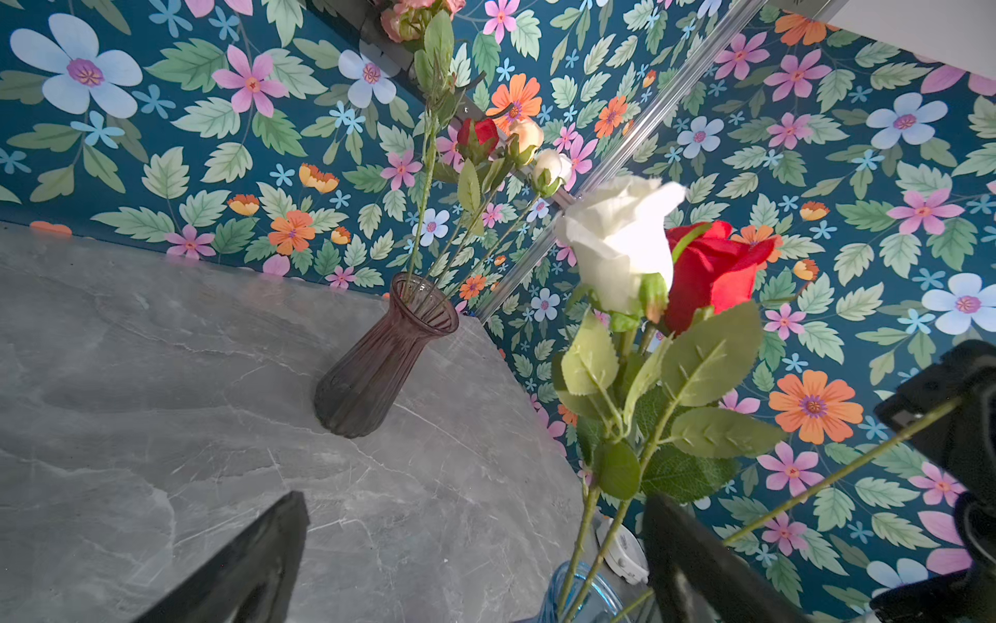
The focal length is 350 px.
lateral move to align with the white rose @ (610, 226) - Right by 5.5 cm.
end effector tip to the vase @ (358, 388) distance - 39.0 cm.
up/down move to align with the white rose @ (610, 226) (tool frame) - Up by 5.2 cm.
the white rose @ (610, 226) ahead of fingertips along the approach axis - 8.6 cm.
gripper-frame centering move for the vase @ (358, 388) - Left by 15.9 cm, down by 19.5 cm.
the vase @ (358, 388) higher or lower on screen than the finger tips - Higher.
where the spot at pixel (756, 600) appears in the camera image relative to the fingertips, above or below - Below.
